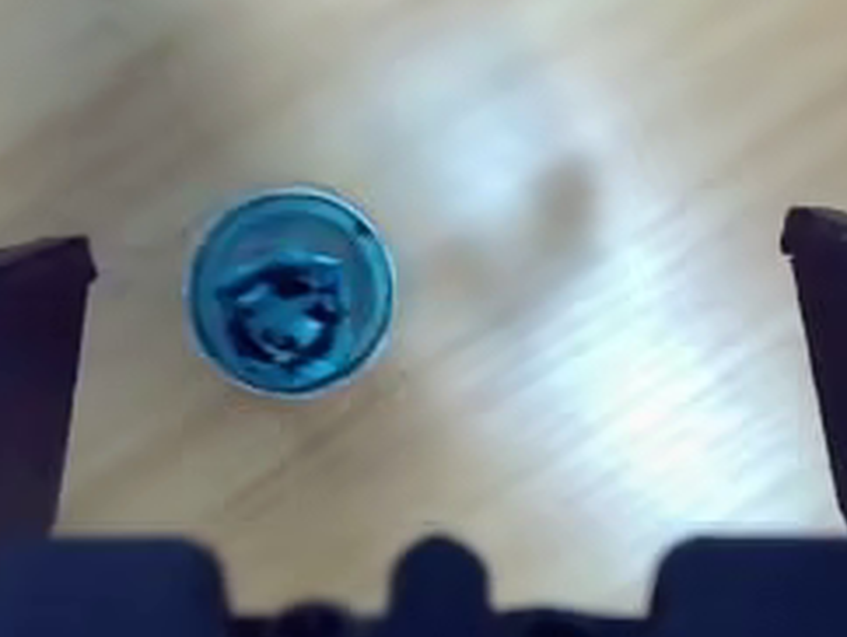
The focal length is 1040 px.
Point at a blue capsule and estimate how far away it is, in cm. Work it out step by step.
Pixel: (285, 288)
Opposite edges: (290, 190), (290, 397)
Size in the image = 397 - 190 = 207 px
Real size ≈ 3.5 cm
Depth = focal length * real size / size in the image = 1040 * 3.5 / 207 = 17.6 cm
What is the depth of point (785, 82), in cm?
18.1
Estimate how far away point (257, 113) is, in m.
0.175
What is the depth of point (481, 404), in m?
0.185
